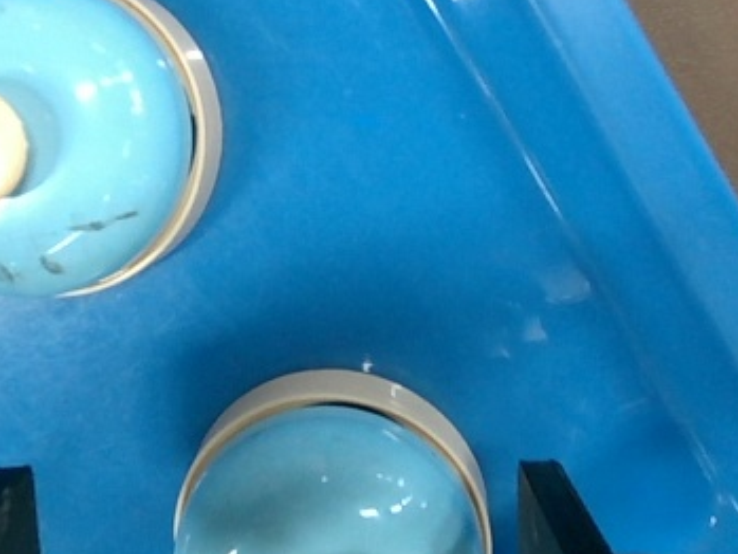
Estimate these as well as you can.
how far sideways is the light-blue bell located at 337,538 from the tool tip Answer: 1.2 cm to the right
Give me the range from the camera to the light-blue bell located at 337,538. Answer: ~14.5 cm
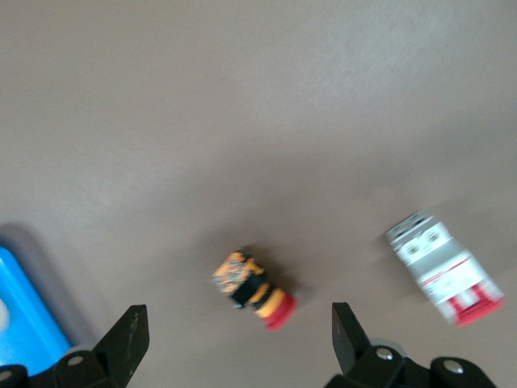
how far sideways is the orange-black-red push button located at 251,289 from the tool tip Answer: 0.4 cm to the right
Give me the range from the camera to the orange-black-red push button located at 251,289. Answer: ~28.2 cm
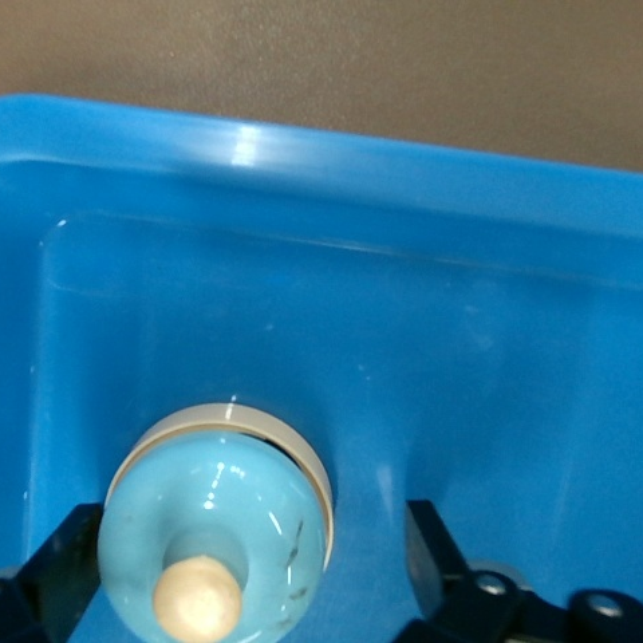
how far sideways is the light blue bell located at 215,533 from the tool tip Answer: 0.6 cm to the left
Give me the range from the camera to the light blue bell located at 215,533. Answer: ~11.9 cm
